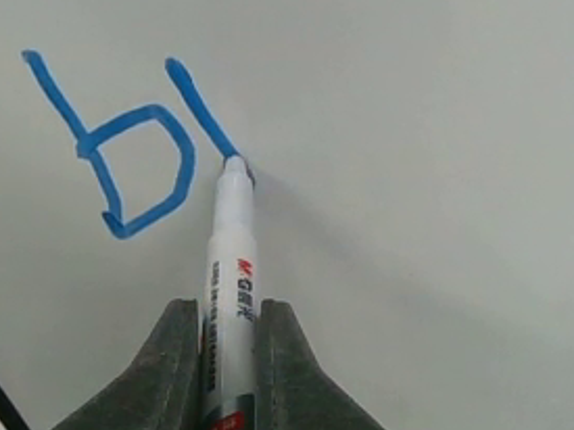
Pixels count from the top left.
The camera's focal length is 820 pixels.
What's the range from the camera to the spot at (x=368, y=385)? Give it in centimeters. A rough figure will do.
23 centimeters

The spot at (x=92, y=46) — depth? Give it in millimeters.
179 millimeters

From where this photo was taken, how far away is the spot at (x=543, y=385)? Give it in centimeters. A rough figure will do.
23 centimeters

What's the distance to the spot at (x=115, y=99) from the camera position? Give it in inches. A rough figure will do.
7 inches

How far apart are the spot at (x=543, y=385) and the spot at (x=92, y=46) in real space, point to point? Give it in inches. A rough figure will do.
6 inches

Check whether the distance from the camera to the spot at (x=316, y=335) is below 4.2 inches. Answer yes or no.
No

